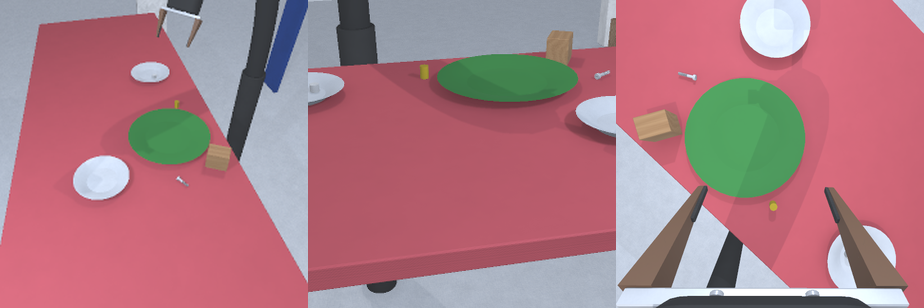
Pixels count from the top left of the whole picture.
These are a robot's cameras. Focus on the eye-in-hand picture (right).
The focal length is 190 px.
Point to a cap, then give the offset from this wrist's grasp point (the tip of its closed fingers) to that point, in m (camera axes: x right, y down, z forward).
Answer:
[773, 205], offset (0.009, 0.081, 0.248)

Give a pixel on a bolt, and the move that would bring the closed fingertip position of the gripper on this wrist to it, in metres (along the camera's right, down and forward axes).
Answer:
[689, 76], offset (-0.166, -0.188, 0.254)

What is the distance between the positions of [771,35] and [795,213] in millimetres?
393

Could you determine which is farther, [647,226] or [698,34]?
[647,226]

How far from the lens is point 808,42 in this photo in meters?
0.411

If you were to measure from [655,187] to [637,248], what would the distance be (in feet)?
1.268

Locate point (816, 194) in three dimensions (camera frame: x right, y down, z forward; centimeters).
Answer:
(10.3, 9.0, 41.1)

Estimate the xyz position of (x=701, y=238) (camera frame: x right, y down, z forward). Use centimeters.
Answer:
(-42.6, 52.1, 114.1)

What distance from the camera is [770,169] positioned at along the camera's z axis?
0.398 metres

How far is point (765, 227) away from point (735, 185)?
114mm

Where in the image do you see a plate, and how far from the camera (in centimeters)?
(745,137), 39.9 centimeters

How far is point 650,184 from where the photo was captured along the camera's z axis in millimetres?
1125

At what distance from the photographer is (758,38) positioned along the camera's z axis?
15.69 inches

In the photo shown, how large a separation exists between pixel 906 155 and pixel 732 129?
0.397 m

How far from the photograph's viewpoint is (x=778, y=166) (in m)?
0.396

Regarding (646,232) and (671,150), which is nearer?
(671,150)

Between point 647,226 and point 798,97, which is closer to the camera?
point 798,97

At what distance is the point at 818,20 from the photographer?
0.412 meters

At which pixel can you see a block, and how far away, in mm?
[657, 126], 342 mm

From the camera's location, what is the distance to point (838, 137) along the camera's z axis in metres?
0.414

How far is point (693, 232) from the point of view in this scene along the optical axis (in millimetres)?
1139
